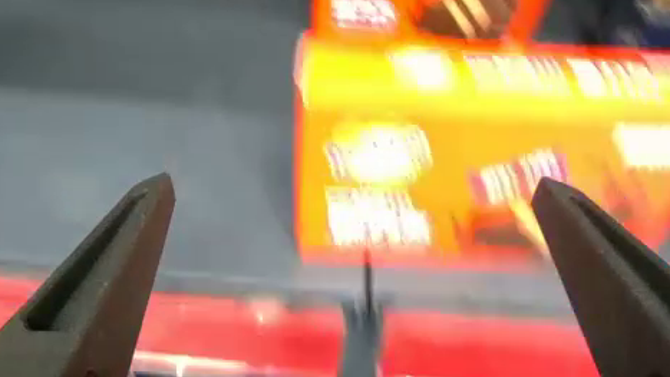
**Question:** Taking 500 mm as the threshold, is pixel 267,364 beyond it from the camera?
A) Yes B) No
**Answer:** B) No

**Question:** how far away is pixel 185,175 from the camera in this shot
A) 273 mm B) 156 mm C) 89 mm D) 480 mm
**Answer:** A) 273 mm

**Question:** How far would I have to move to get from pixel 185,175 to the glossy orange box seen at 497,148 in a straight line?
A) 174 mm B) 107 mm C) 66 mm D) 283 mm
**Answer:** A) 174 mm

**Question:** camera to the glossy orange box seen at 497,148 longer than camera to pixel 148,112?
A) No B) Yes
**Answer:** A) No

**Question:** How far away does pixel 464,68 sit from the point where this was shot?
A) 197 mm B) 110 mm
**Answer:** A) 197 mm

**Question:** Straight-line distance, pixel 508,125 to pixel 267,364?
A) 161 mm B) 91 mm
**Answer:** A) 161 mm

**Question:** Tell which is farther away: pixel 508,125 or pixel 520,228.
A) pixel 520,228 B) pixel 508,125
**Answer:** A) pixel 520,228

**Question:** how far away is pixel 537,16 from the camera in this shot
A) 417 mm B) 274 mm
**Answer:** A) 417 mm

